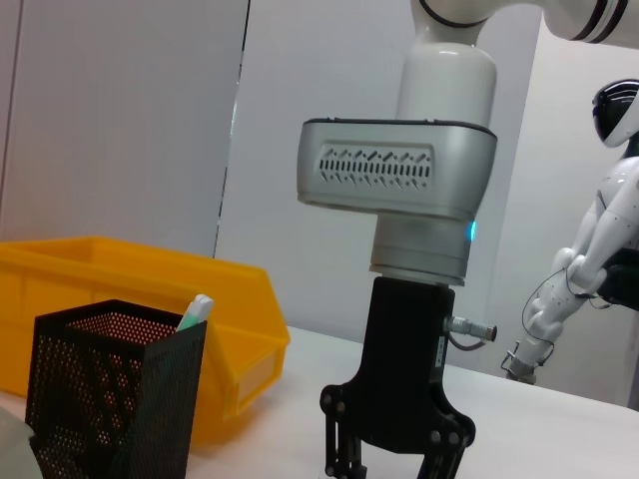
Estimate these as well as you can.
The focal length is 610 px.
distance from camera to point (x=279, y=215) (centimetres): 88
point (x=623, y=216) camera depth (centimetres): 172
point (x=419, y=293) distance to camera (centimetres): 34
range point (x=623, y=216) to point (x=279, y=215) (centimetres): 125
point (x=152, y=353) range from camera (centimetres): 33
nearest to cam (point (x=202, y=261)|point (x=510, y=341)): point (x=202, y=261)
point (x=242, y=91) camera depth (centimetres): 88
